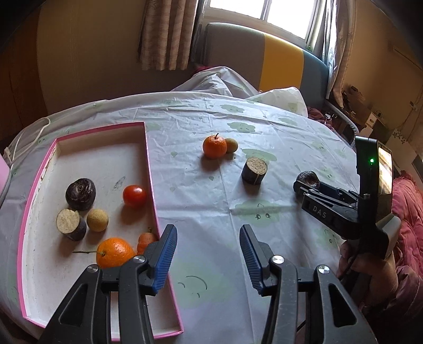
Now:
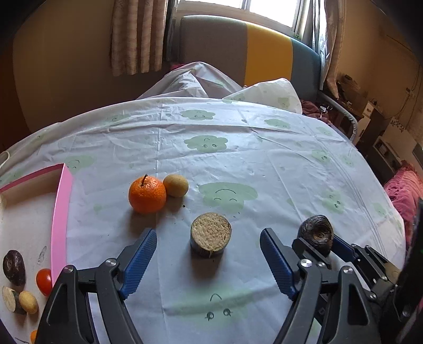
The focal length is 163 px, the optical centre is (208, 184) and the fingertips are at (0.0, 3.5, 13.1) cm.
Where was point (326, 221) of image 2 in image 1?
[314, 174]
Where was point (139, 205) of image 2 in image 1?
[211, 150]
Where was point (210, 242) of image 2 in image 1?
[257, 170]
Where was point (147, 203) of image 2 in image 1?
[218, 149]
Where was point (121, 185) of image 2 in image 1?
[189, 143]
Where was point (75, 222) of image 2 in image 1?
[154, 161]
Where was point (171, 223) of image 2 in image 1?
[228, 165]
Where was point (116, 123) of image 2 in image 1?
[172, 105]
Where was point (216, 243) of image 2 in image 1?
[260, 171]
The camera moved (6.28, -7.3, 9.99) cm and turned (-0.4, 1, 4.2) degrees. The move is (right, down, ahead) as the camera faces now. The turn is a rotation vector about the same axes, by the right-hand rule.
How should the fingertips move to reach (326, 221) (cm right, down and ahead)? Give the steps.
In image 1: (314, 174)
Lens distortion: too large to triangulate
Depth ≈ 14.2 cm
Right of the camera ≈ 13.1 cm
Down from the camera ≈ 4.1 cm
From the fingertips = (right, down, depth) − fingertips = (13.1, 4.1, 14.2) − (0.0, 3.5, 13.1) = (13.1, 0.6, 1.1) cm
Would the fingertips close on that exact spot? no
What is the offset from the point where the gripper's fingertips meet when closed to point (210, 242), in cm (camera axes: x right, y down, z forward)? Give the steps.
In image 1: (257, 170)
Lens distortion: small
Corrected for the turn = (257, 170) rotated by (0.4, -1, -4.2) degrees = (253, 165)
Parallax in y = 165 − 242 = -77 px
Pixels from centre = 165 − 184 = -19 px
Depth = (focal length × move down − pixels from centre × move ahead) / parallax = (163 × (-7.3) − (-19) × 9.99) / (-77) = (-1189.9 − (-189.81)) / (-77) = -1000.09 / (-77) = 13.0 cm
Right of the camera ≈ 0.2 cm
Down from the camera ≈ 4.8 cm
From the fingertips = (right, down, depth) − fingertips = (0.2, 4.8, 13.0) − (0.0, 3.5, 13.1) = (0.2, 1.3, -0.1) cm
Would the fingertips close on that exact spot? maybe
